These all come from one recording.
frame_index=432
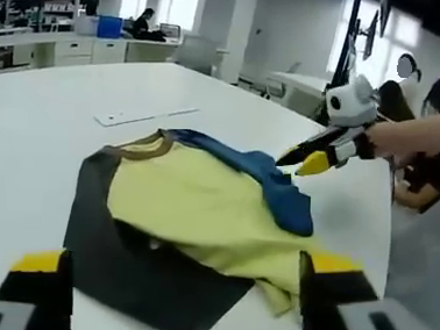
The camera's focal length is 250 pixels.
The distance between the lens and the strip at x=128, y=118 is 510 millimeters.
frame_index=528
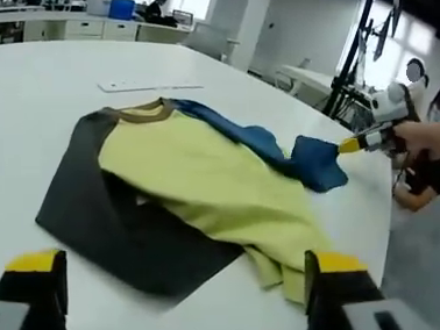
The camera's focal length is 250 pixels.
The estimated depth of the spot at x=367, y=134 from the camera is 421 millimeters.
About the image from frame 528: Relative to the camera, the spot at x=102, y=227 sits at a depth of 197 millimeters.
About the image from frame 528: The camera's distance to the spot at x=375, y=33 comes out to 1457 millimeters.
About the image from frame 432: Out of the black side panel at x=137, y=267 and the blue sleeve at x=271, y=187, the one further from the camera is the blue sleeve.
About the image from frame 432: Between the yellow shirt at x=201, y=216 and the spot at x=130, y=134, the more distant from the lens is the spot at x=130, y=134.
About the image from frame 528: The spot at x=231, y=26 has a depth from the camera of 3849 millimeters.
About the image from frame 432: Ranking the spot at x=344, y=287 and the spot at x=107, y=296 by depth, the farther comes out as the spot at x=107, y=296.
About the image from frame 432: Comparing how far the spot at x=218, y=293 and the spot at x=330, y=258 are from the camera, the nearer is the spot at x=330, y=258.
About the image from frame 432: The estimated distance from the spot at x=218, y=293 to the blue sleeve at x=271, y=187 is 200 millimeters.
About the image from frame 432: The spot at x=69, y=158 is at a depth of 336 millimeters.
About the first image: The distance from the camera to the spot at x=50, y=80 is 629 millimeters.
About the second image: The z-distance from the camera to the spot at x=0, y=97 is 307 millimeters.
